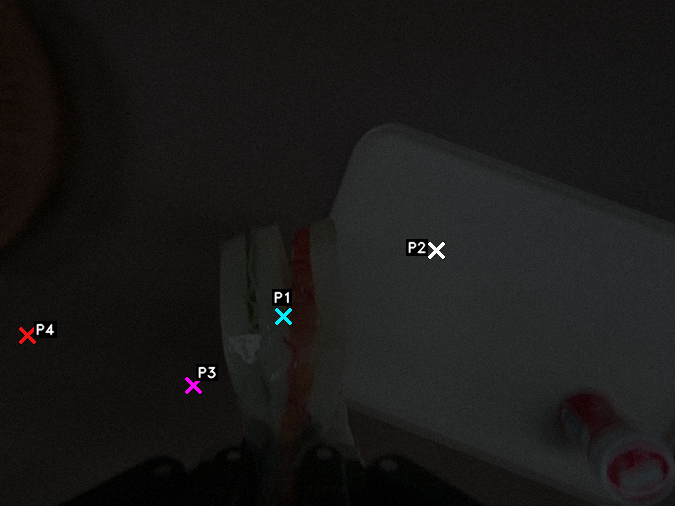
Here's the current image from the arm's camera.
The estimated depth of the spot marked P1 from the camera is 151 millimetres.
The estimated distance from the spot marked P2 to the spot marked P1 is 257 millimetres.
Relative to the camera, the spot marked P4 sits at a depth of 448 millimetres.
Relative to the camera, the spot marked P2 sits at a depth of 381 millimetres.
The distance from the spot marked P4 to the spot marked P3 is 194 millimetres.
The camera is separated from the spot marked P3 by 436 millimetres.
